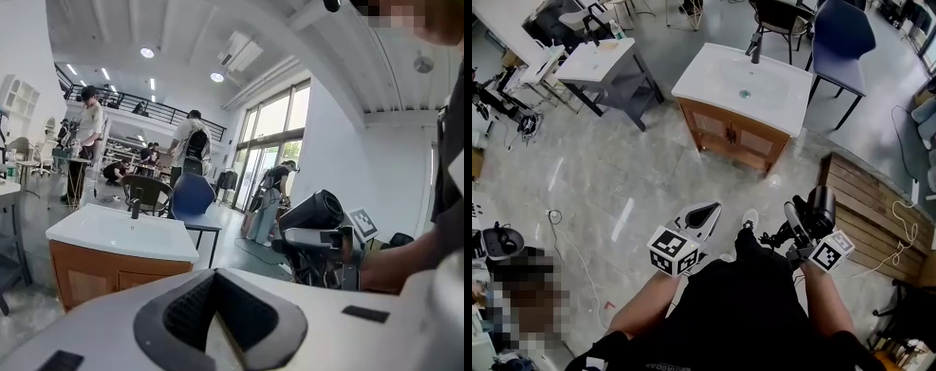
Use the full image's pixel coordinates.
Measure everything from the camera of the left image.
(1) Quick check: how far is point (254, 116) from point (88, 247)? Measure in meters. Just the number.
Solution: 6.47
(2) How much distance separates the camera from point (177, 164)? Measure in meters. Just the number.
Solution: 1.79
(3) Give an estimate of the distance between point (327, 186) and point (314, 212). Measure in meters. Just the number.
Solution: 2.64
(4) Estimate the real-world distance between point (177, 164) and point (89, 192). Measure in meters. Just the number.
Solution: 2.10
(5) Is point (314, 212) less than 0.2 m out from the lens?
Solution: no
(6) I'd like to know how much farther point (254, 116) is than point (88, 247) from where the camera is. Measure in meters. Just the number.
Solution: 5.47
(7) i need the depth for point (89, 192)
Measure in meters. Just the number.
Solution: 2.00
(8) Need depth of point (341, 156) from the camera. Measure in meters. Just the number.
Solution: 2.24
